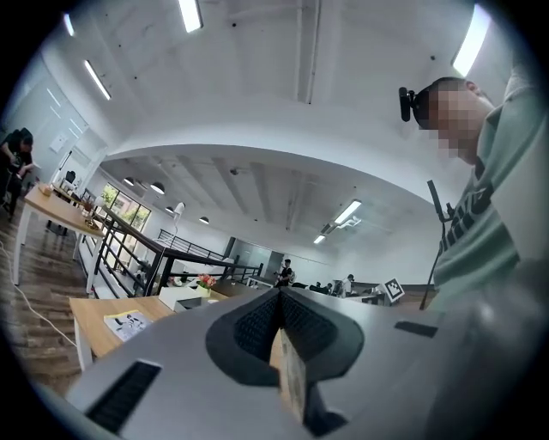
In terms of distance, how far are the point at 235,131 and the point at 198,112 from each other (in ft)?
4.288

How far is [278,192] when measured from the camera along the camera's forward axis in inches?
164.25

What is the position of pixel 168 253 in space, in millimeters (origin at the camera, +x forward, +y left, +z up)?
(927, 945, -278)

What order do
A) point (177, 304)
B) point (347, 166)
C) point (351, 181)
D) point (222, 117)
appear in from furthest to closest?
point (222, 117)
point (351, 181)
point (347, 166)
point (177, 304)

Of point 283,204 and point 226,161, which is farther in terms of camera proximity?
point 283,204

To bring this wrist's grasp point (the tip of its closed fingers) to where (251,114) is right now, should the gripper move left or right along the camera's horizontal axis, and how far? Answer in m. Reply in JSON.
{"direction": "left", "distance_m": 0.347}

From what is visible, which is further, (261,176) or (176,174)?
(176,174)

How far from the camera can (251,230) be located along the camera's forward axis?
22.502 feet

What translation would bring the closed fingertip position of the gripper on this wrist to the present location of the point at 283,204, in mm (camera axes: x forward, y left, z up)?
(4546, -246, 708)

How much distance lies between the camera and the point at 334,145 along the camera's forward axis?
1162 mm

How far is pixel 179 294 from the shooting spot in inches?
24.24

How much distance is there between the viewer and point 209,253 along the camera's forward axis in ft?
21.713

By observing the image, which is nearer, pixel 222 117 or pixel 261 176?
pixel 222 117

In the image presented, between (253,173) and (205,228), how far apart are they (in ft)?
17.040

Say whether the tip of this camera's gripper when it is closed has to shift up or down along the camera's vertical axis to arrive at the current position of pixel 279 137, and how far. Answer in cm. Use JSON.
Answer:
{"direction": "up", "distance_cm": 95.3}

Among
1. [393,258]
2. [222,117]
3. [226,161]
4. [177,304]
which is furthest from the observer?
[226,161]

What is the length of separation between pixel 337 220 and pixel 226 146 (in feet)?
10.197

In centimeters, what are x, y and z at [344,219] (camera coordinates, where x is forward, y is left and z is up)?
(316.6, -177.5, 6.8)

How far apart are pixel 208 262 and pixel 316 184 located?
2.948 m

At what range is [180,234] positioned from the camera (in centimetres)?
687.8

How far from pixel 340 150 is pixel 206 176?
4930 millimetres

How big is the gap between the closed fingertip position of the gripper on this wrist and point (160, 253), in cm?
124.7

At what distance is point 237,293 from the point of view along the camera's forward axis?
152.3 centimetres

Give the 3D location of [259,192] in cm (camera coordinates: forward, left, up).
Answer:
(442.6, 59.3, 104.9)

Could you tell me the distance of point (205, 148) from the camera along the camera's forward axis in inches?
50.78

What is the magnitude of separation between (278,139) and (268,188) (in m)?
2.922

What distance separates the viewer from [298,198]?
403.2 centimetres
